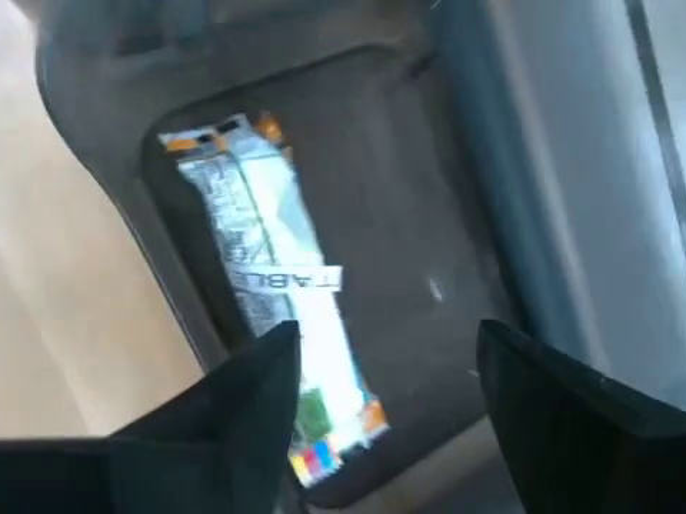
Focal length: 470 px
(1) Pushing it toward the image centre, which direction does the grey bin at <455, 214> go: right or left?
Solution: Left
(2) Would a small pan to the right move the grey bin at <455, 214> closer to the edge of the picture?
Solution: No
